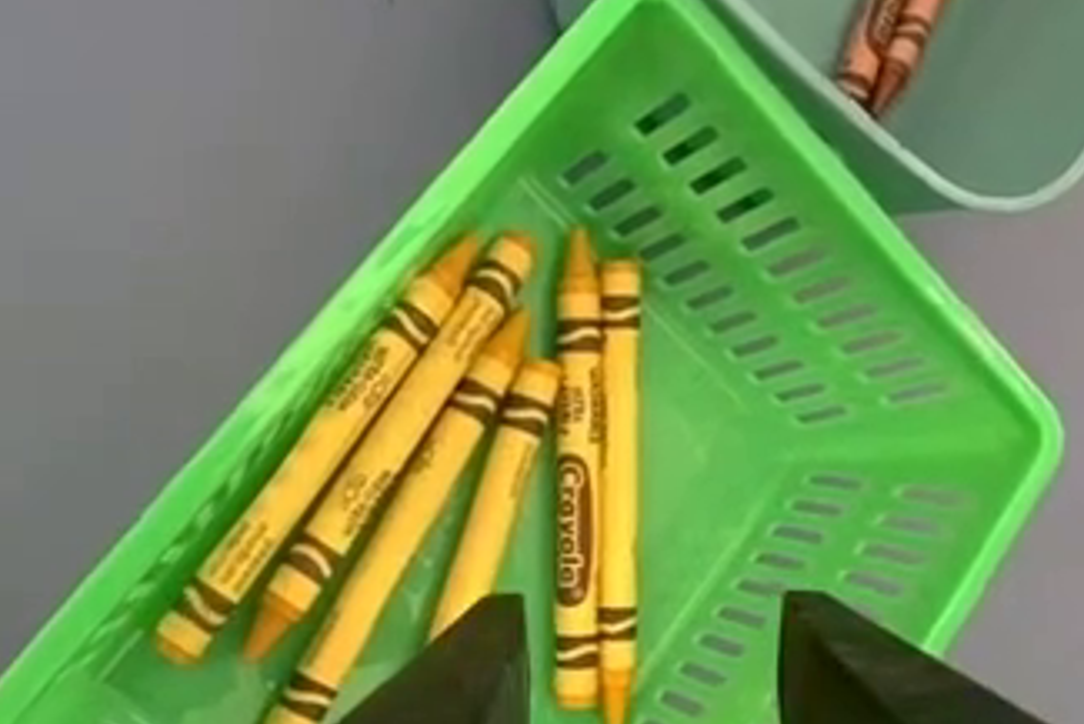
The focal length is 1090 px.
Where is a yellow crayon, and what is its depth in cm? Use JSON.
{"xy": [228, 575], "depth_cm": 18.1}
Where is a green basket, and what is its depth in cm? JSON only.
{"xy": [848, 425], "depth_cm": 22.0}
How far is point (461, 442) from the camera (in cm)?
19.8
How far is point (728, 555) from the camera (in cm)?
22.7
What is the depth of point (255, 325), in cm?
19.2
